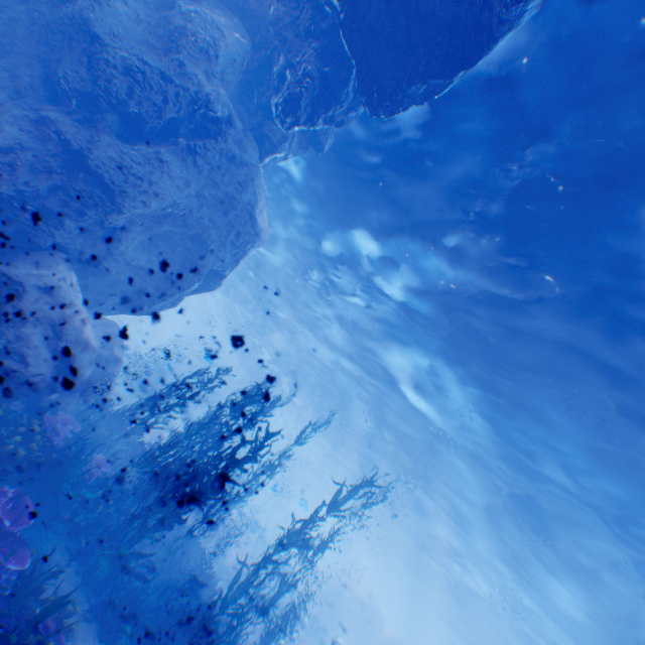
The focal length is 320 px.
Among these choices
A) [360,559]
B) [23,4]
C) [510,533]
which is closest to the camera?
[23,4]

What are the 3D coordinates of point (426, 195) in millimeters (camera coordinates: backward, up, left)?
(-10117, 3999, -3272)

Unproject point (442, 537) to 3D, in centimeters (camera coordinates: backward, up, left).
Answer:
(-2158, -1440, -806)

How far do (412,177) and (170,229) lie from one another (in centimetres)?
804

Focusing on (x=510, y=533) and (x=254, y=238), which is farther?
(x=510, y=533)

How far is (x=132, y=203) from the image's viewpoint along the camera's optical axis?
851 cm

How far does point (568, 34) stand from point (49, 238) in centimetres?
1220

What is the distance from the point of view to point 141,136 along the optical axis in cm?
912

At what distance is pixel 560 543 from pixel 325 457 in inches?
963

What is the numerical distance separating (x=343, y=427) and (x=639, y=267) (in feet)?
72.6

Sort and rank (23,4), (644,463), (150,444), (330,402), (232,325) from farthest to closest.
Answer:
(232,325) > (330,402) > (150,444) > (644,463) > (23,4)

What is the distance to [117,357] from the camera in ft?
35.9

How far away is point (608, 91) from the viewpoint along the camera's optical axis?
6.10 meters

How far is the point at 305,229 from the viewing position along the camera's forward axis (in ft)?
53.5

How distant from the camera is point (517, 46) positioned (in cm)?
679

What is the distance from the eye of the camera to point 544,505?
12734mm

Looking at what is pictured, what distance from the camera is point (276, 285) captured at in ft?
74.2

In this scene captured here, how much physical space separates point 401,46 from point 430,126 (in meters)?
2.22

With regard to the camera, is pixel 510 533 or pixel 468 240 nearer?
pixel 468 240

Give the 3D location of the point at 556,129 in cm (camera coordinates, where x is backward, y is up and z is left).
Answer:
(-695, 416, -505)

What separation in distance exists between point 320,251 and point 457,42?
10.3 m

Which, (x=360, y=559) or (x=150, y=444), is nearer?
(x=150, y=444)

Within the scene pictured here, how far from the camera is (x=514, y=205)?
8.31 metres
